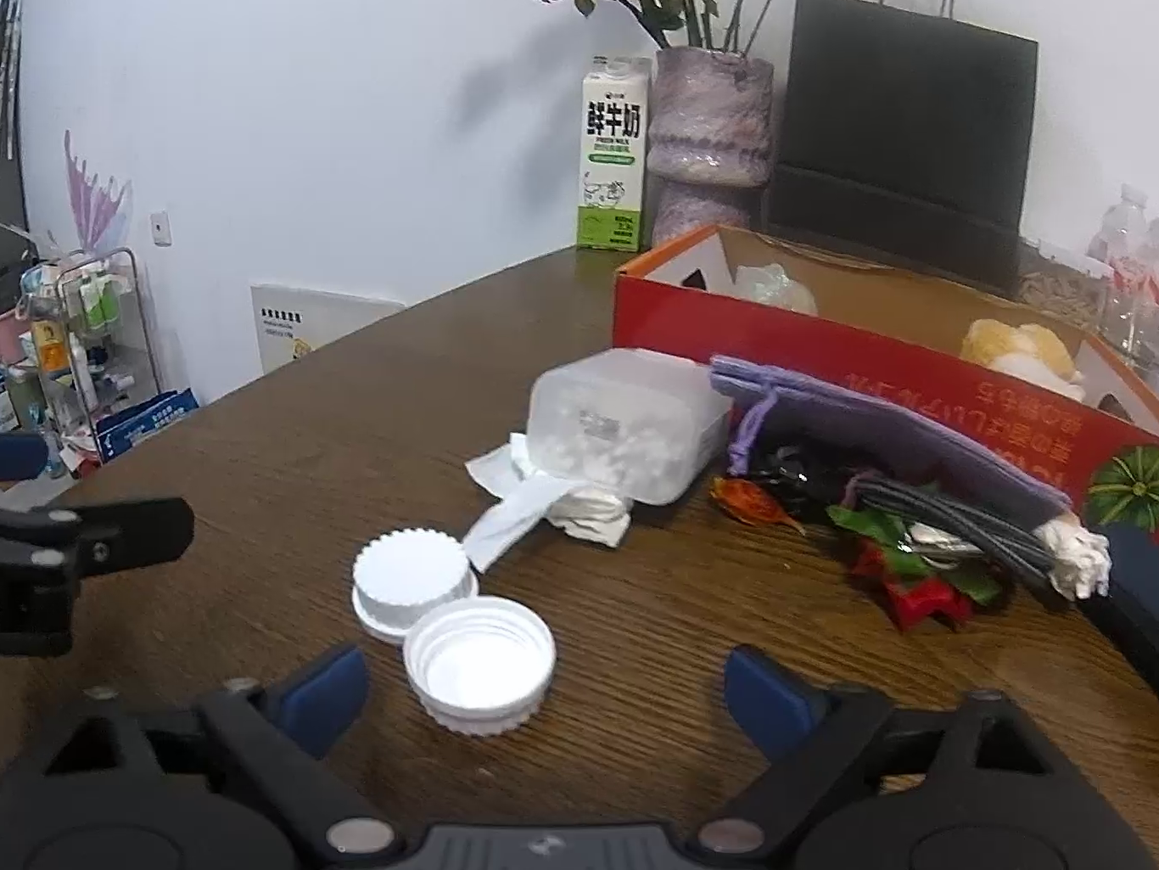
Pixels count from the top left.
1. If I drag the white cap at [478, 657] straight toward the yellow plush toy at [1030, 354], which way does it move in the image, right or left?
1) left 2) right
2
2. Scanning the photo bottom row first and moving up, which gets encountered later, the yellow plush toy at [1030, 354] or the white cap at [478, 657]?
1) the yellow plush toy 2) the white cap
1
3. To line the yellow plush toy at [1030, 354] up horizontally with the white cap at [478, 657] in the image, which way should it slide, right or left?
1) left 2) right
1
